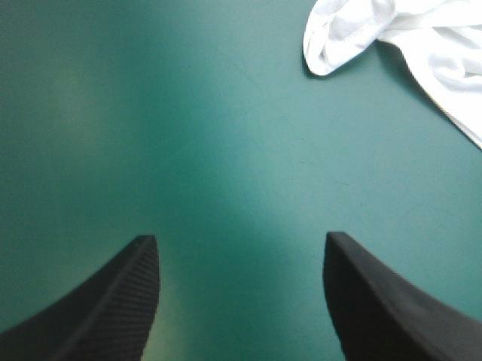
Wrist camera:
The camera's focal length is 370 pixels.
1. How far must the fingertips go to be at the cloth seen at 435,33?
34.7 centimeters.
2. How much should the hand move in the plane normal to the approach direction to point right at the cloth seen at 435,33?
19.2 centimeters to the right and 6.0 centimeters up.
